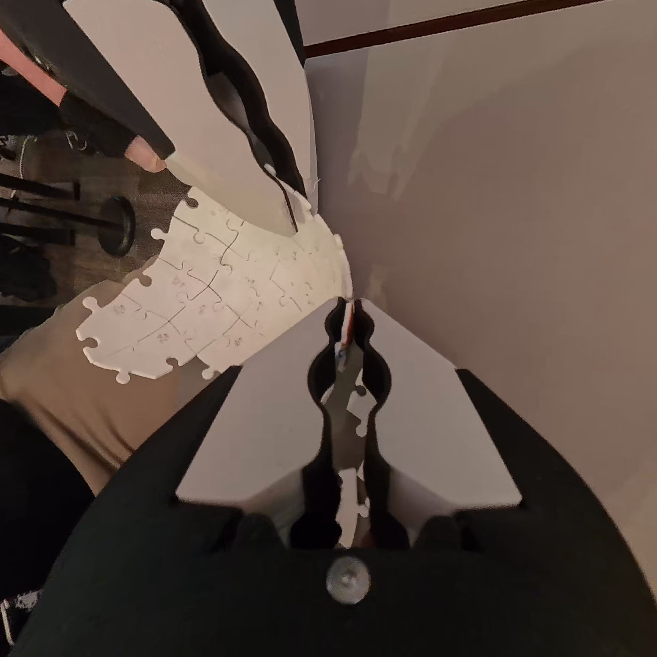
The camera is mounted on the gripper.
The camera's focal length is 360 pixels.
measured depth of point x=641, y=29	11.4 centimeters.
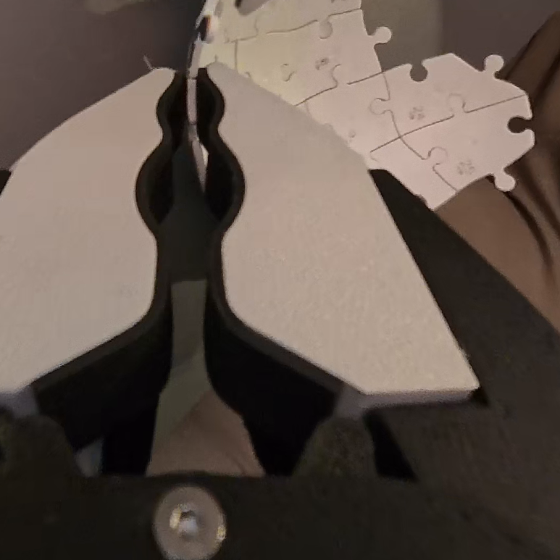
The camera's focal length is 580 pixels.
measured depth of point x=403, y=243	8.6 centimeters.
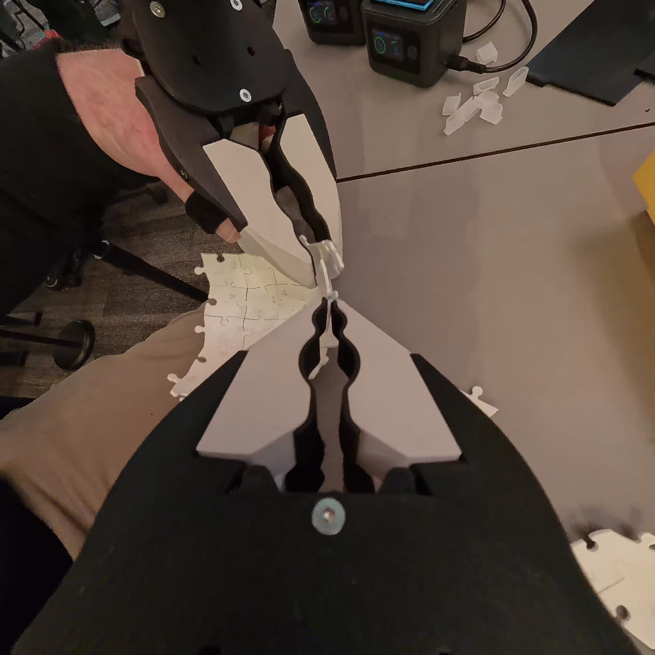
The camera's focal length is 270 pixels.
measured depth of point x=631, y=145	17.4 centimeters.
